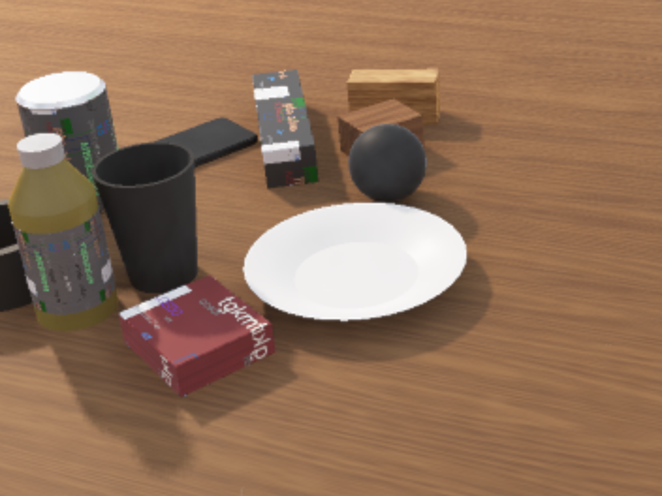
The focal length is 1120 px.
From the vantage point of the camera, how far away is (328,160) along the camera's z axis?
103.9 centimetres

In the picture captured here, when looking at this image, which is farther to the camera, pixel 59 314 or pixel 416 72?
pixel 416 72

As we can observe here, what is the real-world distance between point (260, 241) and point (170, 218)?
0.271 feet

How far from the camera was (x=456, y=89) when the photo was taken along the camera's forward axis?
3.800 ft

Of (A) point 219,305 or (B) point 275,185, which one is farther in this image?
(B) point 275,185

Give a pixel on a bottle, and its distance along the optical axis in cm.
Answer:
(61, 239), 79.5 cm

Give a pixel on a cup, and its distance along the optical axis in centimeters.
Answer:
[151, 213], 82.2 centimeters

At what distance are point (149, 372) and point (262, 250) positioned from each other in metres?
0.14

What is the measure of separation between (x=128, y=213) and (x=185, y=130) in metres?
0.30

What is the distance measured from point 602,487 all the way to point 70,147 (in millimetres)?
528

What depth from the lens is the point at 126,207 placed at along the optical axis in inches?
32.27

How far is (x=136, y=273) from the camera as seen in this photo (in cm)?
86.1

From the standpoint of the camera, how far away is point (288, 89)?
3.600 ft

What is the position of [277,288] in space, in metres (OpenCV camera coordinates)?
(-0.040, 0.030, 0.836)

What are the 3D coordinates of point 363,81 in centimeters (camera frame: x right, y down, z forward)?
(3.2, -16.1, 107.8)

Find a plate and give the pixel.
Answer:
[354, 262]

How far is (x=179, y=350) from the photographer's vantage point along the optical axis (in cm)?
75.5

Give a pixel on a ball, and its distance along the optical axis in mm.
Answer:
[388, 162], 916 mm

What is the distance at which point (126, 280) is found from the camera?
88.7cm

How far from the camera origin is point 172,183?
2.678 ft
